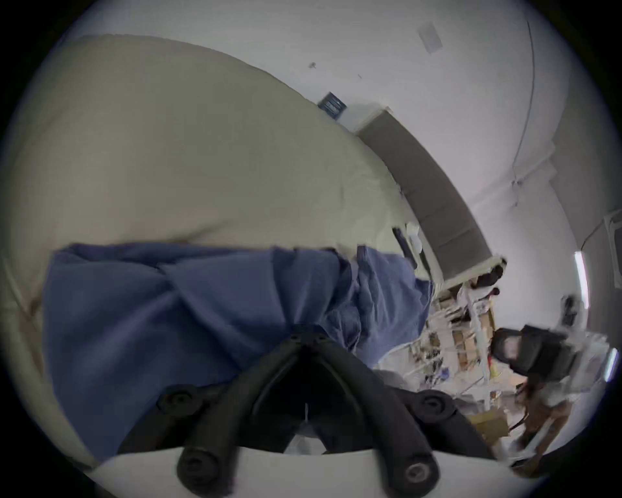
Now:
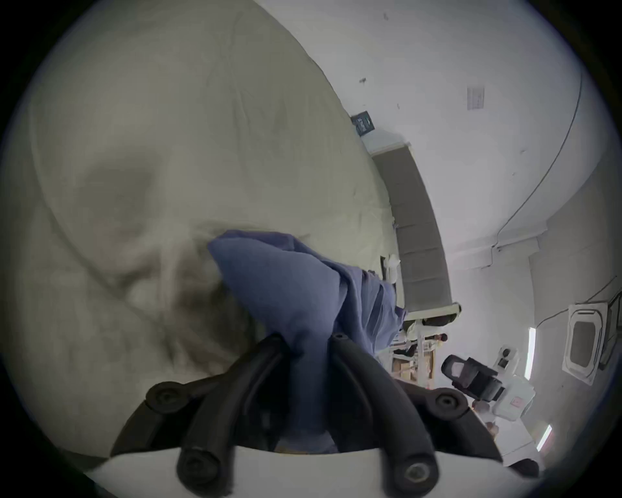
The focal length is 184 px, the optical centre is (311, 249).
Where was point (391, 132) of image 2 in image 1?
[366, 104]
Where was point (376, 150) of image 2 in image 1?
[358, 126]
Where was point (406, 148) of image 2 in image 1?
[386, 112]
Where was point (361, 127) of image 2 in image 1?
[332, 110]
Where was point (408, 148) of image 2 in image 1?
[389, 112]
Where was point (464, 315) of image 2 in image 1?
[510, 265]
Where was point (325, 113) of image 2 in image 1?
[265, 104]
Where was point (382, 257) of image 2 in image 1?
[395, 228]
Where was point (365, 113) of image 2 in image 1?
[330, 94]
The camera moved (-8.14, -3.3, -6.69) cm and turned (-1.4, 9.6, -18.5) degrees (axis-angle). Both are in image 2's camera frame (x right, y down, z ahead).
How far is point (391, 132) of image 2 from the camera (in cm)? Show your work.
Same point in image 1: (366, 104)
Lens distortion: too large to triangulate
Estimated depth: about 110.0 cm
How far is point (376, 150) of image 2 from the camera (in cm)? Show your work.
Same point in image 1: (358, 126)
Lens distortion: too large to triangulate
Estimated depth: about 125.1 cm
